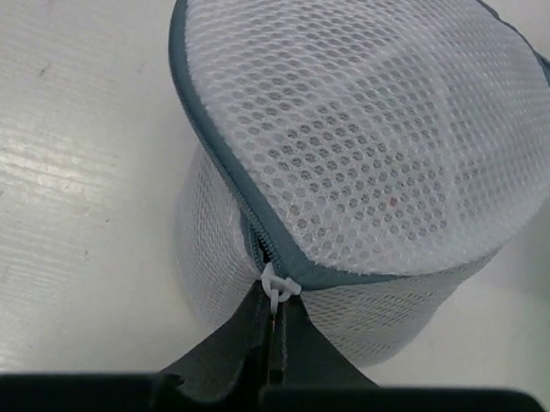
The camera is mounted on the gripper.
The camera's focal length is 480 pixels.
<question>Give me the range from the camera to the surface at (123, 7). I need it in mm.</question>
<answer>288</answer>
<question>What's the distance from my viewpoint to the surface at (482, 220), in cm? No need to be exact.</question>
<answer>14</answer>
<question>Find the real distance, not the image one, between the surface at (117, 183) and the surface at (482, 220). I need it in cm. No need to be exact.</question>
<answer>20</answer>
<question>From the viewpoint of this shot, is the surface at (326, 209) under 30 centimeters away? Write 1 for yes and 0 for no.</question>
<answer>1</answer>
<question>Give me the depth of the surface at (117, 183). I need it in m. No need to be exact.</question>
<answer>0.28</answer>
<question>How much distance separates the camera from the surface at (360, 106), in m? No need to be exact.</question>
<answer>0.13</answer>
